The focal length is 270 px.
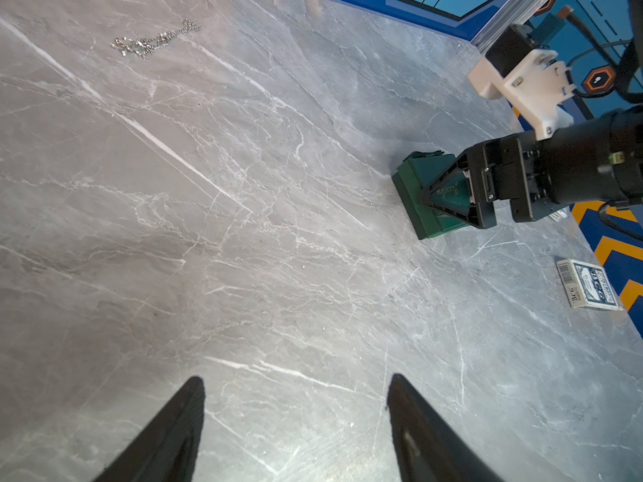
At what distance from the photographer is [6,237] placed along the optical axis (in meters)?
0.15

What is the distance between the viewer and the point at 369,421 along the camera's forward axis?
0.739 feet

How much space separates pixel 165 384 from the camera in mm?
168

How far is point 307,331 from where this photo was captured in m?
0.23

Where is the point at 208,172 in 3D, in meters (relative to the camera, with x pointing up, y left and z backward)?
(0.057, 0.100, -0.229)

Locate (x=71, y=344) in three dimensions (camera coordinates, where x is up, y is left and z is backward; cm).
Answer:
(-5.8, 15.1, -15.1)

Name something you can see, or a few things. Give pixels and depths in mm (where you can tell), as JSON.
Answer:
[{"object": "table", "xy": [130, 271], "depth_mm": 177}, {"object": "necklace", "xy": [156, 42]}]

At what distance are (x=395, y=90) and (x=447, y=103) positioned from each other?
4.61 inches

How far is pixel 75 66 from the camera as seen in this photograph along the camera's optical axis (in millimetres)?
203

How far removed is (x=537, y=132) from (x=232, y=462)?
321 millimetres

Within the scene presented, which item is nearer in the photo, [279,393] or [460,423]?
[279,393]

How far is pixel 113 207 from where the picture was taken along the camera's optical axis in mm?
185

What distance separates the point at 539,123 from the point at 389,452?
10.78 inches

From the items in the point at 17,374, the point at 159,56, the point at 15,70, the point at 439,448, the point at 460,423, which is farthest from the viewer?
the point at 460,423

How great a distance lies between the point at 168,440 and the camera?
66 millimetres

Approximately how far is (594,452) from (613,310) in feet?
0.81

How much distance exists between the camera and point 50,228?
0.16m

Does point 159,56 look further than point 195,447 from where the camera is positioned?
Yes
